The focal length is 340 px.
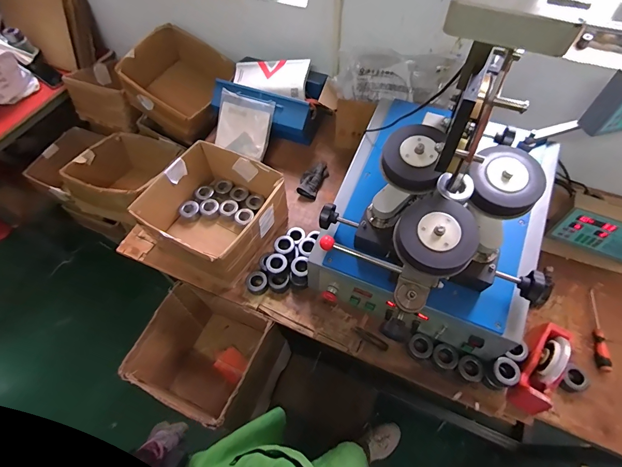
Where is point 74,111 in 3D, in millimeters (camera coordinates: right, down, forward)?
(-1079, -558, 1532)

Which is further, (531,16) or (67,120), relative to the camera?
(67,120)

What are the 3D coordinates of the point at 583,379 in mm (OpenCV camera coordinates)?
(651, 349, 802)

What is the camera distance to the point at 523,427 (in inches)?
48.56

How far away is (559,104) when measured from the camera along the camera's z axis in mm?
930

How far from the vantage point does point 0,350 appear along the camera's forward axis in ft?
5.028

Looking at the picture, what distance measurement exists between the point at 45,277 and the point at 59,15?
3.774 ft

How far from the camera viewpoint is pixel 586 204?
0.883m

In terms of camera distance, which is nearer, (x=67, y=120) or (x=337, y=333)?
(x=337, y=333)

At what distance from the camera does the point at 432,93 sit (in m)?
1.030

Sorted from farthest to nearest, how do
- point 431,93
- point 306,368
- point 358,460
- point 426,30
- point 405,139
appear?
point 306,368
point 431,93
point 426,30
point 358,460
point 405,139

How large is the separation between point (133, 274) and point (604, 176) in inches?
77.80

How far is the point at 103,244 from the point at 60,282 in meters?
0.261

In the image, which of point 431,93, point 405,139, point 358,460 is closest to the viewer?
point 405,139

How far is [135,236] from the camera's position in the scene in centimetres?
106.1

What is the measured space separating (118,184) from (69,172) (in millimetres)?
211

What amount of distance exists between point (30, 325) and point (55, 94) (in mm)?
1057

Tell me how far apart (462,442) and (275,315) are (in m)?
0.943

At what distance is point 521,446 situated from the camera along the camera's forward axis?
4.019 ft

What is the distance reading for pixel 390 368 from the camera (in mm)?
871

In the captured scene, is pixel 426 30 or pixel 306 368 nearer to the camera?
pixel 426 30

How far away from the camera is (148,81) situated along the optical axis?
1389 millimetres

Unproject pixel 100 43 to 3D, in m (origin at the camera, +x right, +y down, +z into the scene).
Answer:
(-0.948, -0.857, 1.515)
